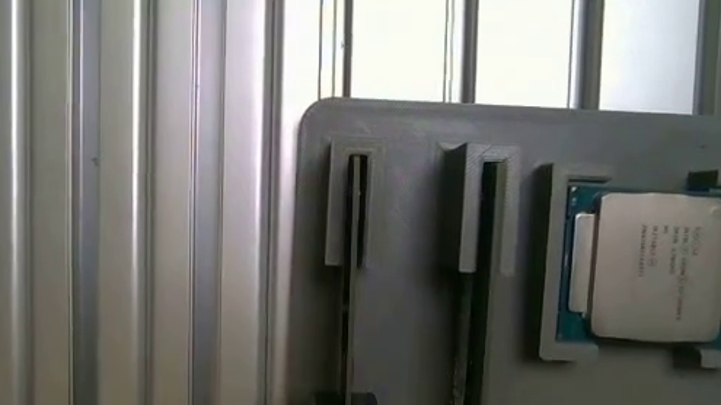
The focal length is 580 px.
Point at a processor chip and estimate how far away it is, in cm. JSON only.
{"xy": [663, 244], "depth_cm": 16.1}
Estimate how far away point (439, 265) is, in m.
0.177
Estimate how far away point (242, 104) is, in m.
0.183
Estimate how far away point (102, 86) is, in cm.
18.4
